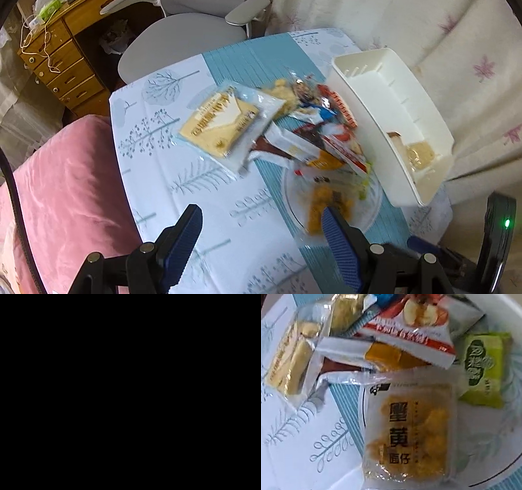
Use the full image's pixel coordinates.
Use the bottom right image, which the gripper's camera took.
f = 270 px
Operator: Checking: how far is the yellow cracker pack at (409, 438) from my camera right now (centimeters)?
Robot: 23 centimeters
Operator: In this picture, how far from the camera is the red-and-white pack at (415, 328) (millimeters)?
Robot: 219 millimeters
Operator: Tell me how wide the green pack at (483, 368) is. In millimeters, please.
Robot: 42 millimeters
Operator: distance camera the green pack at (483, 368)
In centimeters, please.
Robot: 24 centimeters
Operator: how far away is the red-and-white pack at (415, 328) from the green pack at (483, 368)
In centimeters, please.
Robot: 7 centimeters
